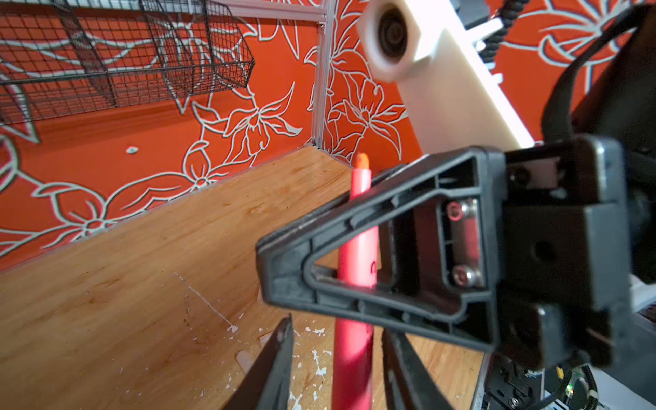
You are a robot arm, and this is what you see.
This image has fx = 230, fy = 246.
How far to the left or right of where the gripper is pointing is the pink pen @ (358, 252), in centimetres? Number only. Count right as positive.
1.0
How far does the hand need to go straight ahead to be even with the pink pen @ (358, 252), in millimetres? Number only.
6
